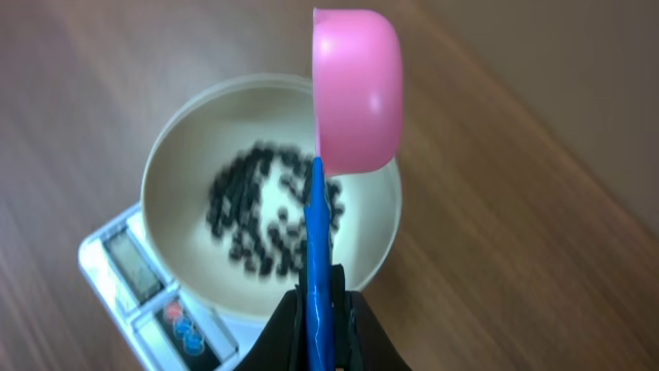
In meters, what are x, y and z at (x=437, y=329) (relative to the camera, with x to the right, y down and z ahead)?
(0.102, 0.132, 0.304)

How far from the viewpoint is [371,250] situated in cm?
23.4

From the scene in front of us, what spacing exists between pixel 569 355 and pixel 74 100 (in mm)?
538

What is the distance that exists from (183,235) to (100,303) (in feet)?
0.361

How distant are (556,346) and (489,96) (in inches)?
10.95

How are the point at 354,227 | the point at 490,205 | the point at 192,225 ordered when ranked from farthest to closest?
the point at 490,205
the point at 354,227
the point at 192,225

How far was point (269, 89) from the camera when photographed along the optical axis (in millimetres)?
248

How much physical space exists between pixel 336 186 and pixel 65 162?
0.818ft

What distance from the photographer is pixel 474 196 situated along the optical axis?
0.356m

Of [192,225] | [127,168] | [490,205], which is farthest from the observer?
[490,205]

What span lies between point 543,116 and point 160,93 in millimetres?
439

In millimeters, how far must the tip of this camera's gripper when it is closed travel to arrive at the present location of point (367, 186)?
172

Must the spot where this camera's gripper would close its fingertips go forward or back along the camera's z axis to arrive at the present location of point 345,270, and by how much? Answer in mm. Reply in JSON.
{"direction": "forward", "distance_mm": 151}

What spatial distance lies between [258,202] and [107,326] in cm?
15.6

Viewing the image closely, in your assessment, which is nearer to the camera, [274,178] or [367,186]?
[367,186]

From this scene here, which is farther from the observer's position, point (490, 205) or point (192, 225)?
point (490, 205)

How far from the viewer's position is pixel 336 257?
0.878ft

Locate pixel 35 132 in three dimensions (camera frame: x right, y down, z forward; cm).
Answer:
(-27.1, -4.9, 30.8)

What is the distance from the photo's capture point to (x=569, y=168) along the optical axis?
1.272 ft

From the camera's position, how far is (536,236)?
352 mm

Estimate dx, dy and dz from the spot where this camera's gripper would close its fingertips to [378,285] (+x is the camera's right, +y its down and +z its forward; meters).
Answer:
(0.049, 0.059, 0.214)

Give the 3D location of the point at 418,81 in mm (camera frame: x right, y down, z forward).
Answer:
(110, -122, 395)

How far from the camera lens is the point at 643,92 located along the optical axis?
1.138ft

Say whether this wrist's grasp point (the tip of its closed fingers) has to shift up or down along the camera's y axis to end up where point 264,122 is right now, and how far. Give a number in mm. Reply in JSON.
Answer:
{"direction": "up", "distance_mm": 86}

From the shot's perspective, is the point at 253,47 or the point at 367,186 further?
the point at 253,47

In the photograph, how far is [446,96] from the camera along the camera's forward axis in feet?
1.296

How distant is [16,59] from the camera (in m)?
0.329
